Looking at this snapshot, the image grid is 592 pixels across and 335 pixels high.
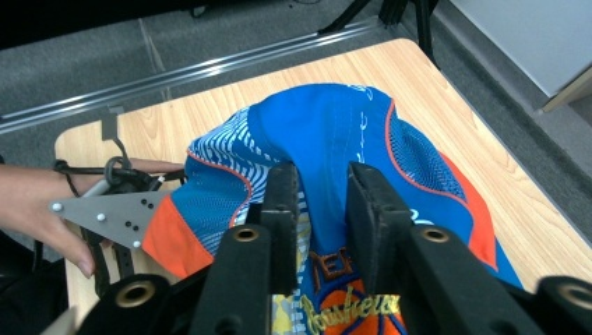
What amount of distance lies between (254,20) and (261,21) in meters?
0.034

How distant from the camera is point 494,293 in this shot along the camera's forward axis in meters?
0.051

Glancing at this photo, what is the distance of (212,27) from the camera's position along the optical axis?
1.400 m

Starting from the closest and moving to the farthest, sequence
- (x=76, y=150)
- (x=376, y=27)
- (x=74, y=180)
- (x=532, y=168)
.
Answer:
(x=74, y=180), (x=76, y=150), (x=532, y=168), (x=376, y=27)

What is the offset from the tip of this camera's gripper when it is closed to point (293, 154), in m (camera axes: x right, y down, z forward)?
(-0.010, -0.012, 0.021)

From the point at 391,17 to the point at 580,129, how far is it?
93.0cm

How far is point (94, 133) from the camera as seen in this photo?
42.3 centimetres

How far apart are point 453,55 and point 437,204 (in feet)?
5.185

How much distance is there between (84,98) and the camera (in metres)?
1.154

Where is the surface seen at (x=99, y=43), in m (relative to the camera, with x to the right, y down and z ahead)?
(-0.847, -0.534, 1.303)

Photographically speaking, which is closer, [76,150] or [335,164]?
[335,164]

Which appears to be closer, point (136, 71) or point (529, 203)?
point (529, 203)

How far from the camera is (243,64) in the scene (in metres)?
1.313

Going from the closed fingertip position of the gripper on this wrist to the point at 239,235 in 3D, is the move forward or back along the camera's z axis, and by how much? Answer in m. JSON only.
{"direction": "back", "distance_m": 0.043}

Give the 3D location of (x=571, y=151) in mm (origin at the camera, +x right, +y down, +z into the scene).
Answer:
(1101, -63, 1200)

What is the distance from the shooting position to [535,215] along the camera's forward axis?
40.1 cm

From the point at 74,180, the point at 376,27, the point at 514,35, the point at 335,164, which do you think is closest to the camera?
the point at 335,164

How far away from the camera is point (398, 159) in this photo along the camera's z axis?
0.476 ft

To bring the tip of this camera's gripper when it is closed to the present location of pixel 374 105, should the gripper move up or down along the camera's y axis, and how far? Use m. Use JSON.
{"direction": "up", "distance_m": 0.039}

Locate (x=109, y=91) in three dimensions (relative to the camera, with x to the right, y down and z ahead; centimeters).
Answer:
(-72.4, -29.5, 117.4)

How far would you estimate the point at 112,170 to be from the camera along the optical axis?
0.853ft

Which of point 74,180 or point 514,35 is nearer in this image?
point 74,180

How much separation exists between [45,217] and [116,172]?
0.085 metres

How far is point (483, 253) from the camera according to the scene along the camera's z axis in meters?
0.116

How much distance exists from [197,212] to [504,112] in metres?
1.484

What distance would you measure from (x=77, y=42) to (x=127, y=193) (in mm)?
1416

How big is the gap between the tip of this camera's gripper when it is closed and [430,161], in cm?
6.5
